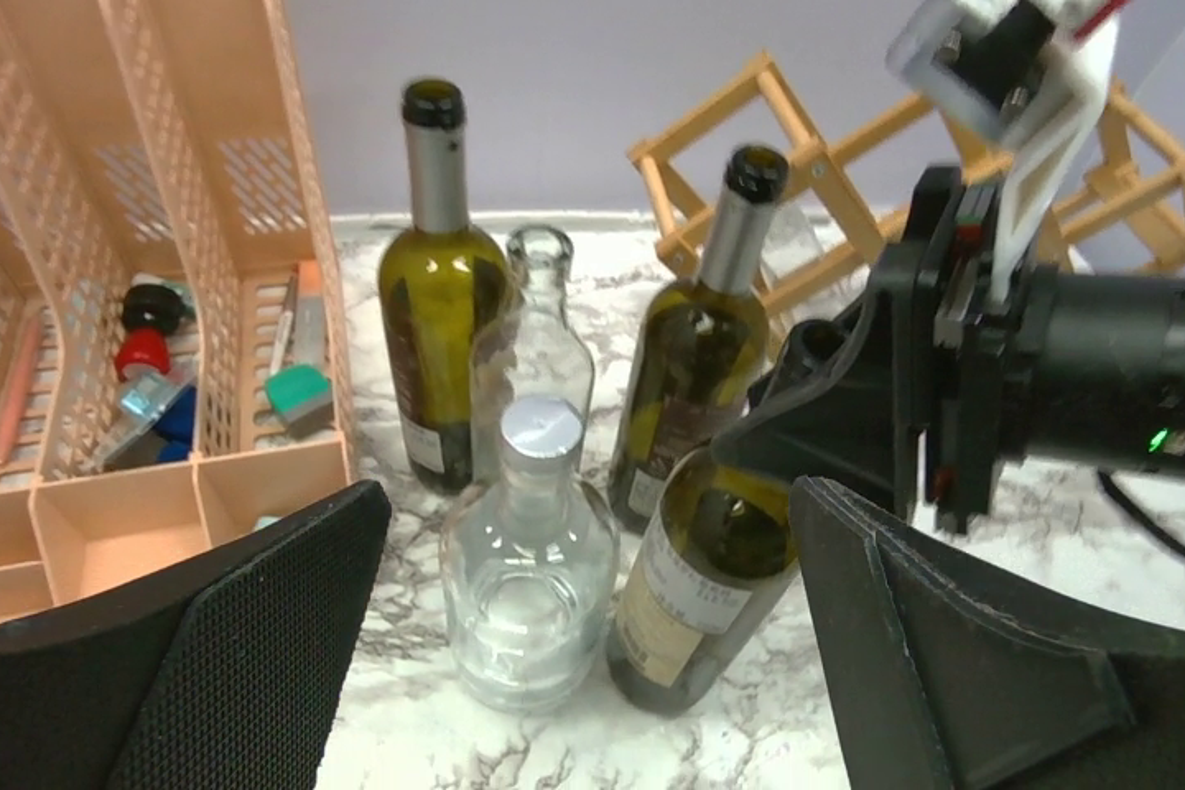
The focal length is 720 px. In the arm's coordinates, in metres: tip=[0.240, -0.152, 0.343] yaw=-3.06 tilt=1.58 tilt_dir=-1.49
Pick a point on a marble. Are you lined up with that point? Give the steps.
Marble: at (415, 736)
Spot straight below the gripper: below the image
Offset right in the image ≈ -0.066 m
Offset up in the image ≈ 0.041 m
Image right, in the arm's axes = (cos(yaw), sin(yaw)) = (cos(-3.06), sin(-3.06)) = (-0.997, -0.082)
Image up, in the arm's axes = (-sin(yaw), cos(yaw)) = (0.082, -0.997)
Move = offset right · image right + offset up · image up = -0.066 · (-0.997, -0.082) + 0.041 · (0.082, -0.997) = (0.069, -0.035) m
New position = tip + move = (0.240, -0.152) + (0.069, -0.035) = (0.309, -0.187) m
Distance to move = √(0.069² + (-0.035)²) = 0.077 m
Lined up (within 0.02 m)? 0.077 ≥ 0.02, so no
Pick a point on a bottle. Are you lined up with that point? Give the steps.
Bottle: at (445, 278)
Spot straight below the gripper: below the image
Offset right in the image ≈ -0.067 m
Offset up in the image ≈ 0.213 m
Image right, in the arm's axes = (cos(yaw), sin(yaw)) = (cos(-3.06), sin(-3.06)) = (-0.997, -0.082)
Image up, in the arm's axes = (-sin(yaw), cos(yaw)) = (0.082, -0.997)
Move = offset right · image right + offset up · image up = -0.067 · (-0.997, -0.082) + 0.213 · (0.082, -0.997) = (0.084, -0.207) m
New position = tip + move = (0.240, -0.152) + (0.084, -0.207) = (0.324, -0.359) m
Distance to move = √(0.084² + (-0.207)²) = 0.223 m
Lined up (within 0.02 m)? 0.223 ≥ 0.02, so no
